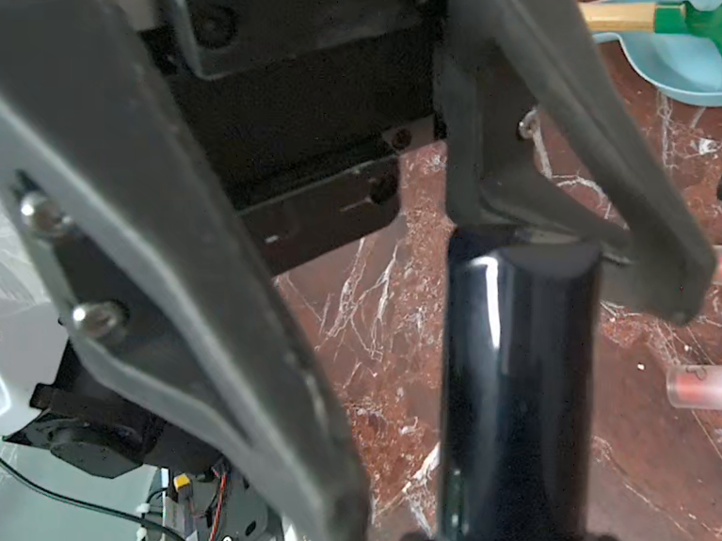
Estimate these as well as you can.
Euclidean the surface at <163, 164>–the glossy black lipstick tube at <517, 410> ... 5.3 cm.
the glossy black lipstick tube at <517, 410> range from camera ... 7.5 cm.
estimated depth of the surface at <115, 92> ... 9.1 cm.
the surface at <532, 84> camera distance ... 11.1 cm.
more remote of the surface at <476, 61> and the surface at <468, 506> ... The surface at <476, 61>.
viewer distance to the surface at <674, 426> ... 29.1 cm.
direct distance the surface at <532, 84>–the surface at <115, 92> ... 6.6 cm.
